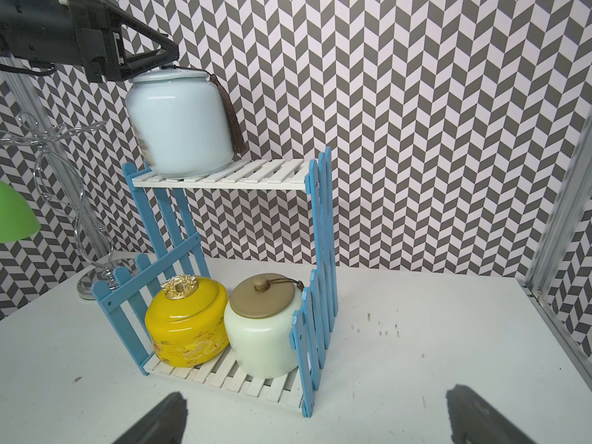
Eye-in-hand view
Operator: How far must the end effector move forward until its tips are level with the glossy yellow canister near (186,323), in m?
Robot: roughly 0.236 metres
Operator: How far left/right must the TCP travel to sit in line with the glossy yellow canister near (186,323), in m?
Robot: left: 0.171 metres
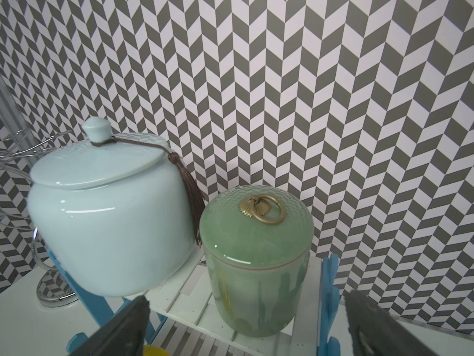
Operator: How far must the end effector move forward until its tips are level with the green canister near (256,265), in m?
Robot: roughly 0.021 metres
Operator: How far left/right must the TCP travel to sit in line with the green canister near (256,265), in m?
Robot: right: 0.008 metres
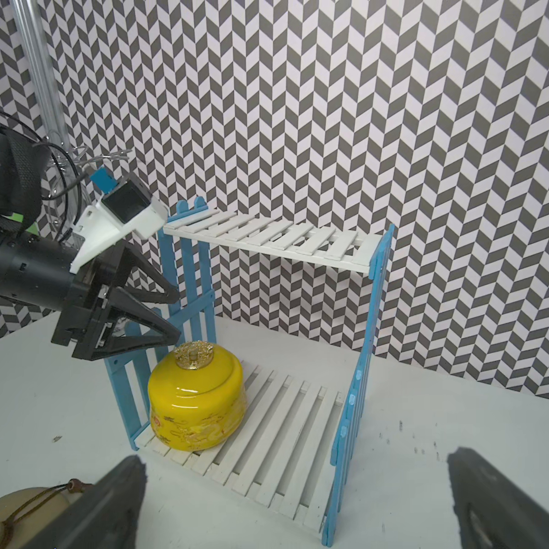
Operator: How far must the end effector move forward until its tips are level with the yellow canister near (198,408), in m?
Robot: roughly 0.216 metres
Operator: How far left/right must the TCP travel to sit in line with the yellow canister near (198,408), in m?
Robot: left: 0.103 metres
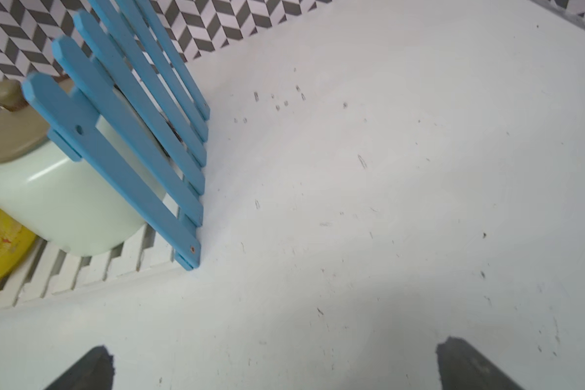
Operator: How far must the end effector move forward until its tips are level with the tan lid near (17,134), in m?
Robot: roughly 0.155 metres
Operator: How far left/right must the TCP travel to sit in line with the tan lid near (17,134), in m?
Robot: left: 0.173 metres
